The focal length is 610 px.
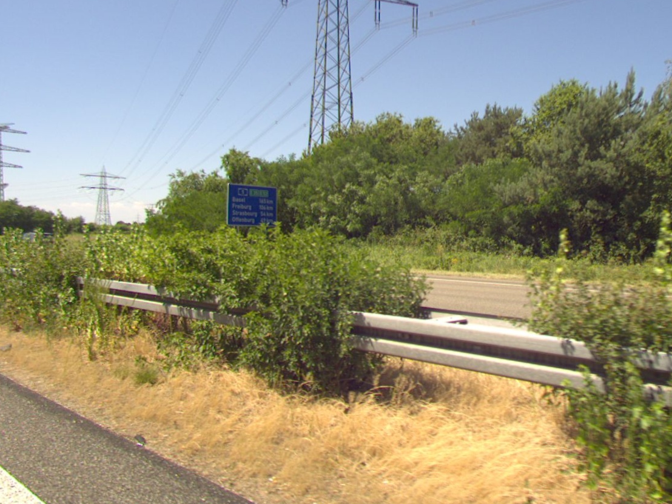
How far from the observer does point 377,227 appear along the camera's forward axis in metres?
36.9

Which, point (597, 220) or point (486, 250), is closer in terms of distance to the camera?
point (597, 220)

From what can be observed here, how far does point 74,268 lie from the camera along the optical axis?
926cm

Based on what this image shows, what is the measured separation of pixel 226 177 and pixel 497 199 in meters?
29.3

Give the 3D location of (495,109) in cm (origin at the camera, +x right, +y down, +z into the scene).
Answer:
(1354, -1175, 4970)

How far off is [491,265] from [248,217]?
66.6 feet

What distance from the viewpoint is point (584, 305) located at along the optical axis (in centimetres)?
412

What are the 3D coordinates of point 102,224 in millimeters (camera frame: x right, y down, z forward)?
(-3279, -394, 9009)

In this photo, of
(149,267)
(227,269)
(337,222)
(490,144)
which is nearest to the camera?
(227,269)

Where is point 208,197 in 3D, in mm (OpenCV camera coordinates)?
(-9971, -4225, 49093)

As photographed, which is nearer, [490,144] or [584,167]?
[584,167]

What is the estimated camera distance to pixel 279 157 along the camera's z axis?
160ft

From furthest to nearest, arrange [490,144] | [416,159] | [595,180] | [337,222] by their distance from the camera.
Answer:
[416,159] > [490,144] > [337,222] > [595,180]

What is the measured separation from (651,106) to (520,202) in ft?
26.5

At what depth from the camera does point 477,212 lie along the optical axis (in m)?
32.7

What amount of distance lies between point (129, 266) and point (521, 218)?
2354cm

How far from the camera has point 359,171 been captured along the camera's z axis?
39.8m

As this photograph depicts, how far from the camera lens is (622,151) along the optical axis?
24.6 metres

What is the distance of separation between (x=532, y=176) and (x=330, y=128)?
2991 centimetres

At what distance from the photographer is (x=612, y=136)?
88.4 feet

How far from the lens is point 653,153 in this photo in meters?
24.1

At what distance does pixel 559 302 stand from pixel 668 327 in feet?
21.7

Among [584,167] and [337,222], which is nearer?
[584,167]
